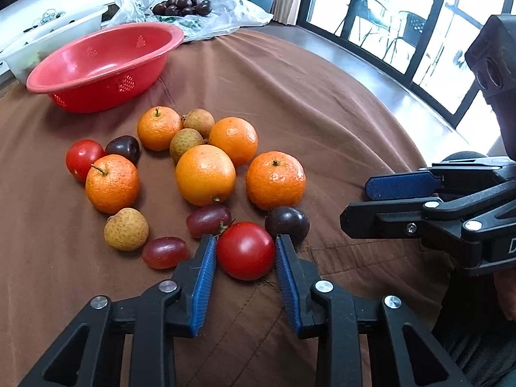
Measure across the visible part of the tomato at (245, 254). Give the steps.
True size ≈ 2.9 cm
Opposite edges: (245, 221), (245, 280)
Size in pixels = 280 - 221 = 59 px
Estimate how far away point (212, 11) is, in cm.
32.0
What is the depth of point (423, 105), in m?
1.527
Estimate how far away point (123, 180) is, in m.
0.137
